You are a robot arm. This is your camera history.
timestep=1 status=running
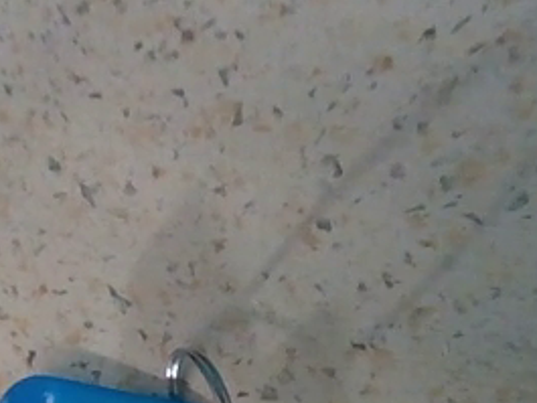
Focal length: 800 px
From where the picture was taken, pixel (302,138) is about 146 mm away.
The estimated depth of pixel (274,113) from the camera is 149 mm.
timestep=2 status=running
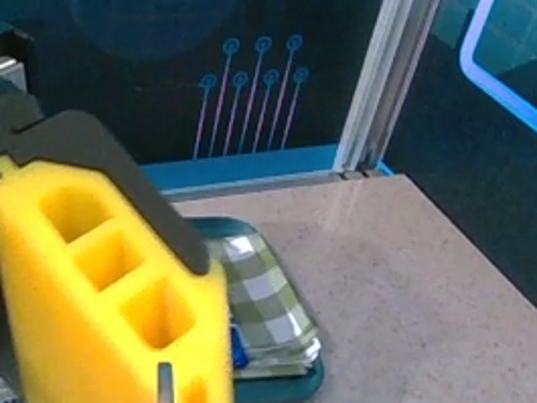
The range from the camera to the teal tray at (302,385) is 623 mm.
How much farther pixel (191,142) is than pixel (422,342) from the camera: 159 mm.
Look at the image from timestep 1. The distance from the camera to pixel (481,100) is 134 mm.
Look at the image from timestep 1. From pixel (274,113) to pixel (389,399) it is 54 mm.
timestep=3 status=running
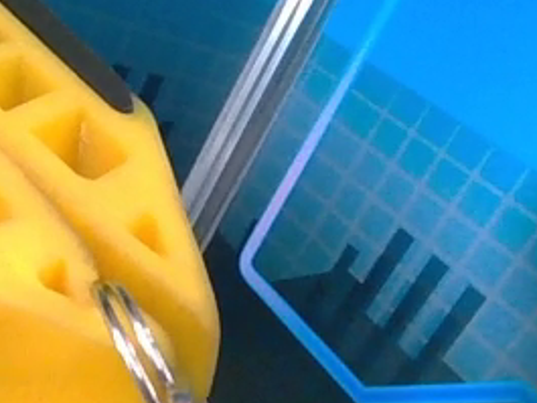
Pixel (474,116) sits 714 mm from the camera.
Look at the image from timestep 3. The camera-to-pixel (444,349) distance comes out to 701 mm.
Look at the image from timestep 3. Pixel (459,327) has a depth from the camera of 696 mm.
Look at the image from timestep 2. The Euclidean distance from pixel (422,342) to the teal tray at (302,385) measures 136 mm.
